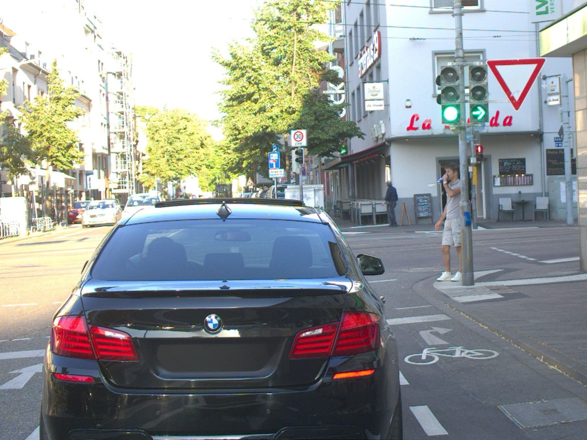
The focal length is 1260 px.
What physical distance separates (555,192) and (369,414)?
42.3 metres

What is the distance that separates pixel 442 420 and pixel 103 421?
3.32 m

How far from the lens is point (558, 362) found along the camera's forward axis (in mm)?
10084

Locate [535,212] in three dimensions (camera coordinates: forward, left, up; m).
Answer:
(46.79, -8.99, 0.28)

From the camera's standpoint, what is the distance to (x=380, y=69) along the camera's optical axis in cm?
5411

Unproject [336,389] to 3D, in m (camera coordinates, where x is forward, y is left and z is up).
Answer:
(5.48, -0.19, -0.74)

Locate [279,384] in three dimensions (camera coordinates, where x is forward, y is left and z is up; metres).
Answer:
(5.79, 0.06, -0.75)

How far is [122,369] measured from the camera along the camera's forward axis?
18.8 feet

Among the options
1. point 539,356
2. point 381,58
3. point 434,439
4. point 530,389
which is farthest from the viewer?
point 381,58

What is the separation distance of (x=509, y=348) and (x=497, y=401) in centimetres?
264

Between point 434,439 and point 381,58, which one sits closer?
point 434,439

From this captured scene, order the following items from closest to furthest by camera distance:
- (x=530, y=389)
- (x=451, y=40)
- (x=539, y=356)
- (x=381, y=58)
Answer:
(x=530, y=389) → (x=539, y=356) → (x=451, y=40) → (x=381, y=58)

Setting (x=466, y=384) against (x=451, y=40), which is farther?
(x=451, y=40)

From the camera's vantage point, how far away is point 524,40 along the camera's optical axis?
46.7 meters

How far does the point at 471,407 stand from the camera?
8585 millimetres

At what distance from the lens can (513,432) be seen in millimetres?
7803

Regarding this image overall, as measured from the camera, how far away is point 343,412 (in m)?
5.72

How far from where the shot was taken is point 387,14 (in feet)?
168

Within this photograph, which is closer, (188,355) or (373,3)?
(188,355)

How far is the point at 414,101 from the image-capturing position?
46707mm

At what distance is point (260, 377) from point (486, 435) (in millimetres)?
2439

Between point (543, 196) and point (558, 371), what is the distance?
37725mm

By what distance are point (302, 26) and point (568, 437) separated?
43764mm
